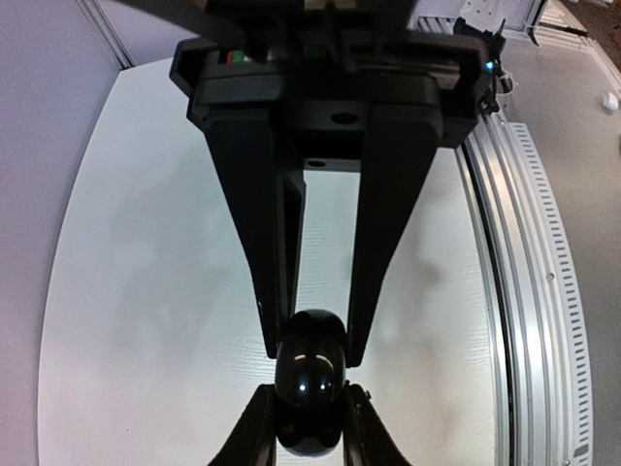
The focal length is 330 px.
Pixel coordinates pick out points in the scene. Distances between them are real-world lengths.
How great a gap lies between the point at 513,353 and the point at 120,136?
764mm

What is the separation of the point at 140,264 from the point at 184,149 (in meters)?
0.21

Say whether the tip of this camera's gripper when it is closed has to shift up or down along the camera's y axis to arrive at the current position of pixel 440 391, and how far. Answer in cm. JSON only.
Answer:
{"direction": "down", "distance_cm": 14.8}

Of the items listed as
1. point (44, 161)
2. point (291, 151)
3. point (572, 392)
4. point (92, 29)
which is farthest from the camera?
point (92, 29)

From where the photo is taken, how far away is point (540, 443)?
0.974 ft

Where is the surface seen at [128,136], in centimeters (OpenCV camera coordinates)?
(-35.2, -18.1, 56.9)

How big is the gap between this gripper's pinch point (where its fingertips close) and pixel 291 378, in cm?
1.6

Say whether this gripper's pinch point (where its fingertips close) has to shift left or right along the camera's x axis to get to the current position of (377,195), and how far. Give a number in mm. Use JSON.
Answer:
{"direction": "right", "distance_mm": 19}

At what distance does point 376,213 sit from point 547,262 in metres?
0.45

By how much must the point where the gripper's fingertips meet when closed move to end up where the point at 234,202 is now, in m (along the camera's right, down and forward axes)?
(-0.021, -0.060, 0.000)

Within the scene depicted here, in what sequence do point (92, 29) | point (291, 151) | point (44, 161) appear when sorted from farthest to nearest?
point (92, 29) > point (44, 161) > point (291, 151)

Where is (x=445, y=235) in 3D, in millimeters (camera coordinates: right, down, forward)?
(190, 10, 428)

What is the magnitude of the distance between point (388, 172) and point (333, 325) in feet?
0.16

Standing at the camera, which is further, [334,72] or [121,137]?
[121,137]

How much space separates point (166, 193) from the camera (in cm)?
50.2

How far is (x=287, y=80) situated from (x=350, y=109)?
1.9 centimetres

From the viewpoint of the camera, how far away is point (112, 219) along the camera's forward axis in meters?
0.49

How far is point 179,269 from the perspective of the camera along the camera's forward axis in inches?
17.63

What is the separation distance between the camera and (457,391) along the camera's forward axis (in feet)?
1.14

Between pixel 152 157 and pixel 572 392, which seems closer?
pixel 572 392

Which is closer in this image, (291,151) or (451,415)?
(291,151)

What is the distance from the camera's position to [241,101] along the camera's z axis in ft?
0.28

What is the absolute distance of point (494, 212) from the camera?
0.43 m

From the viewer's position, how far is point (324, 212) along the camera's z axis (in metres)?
0.46

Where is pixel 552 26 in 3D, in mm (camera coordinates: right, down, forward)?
(677, -557, 618)

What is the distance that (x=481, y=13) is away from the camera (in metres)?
0.38
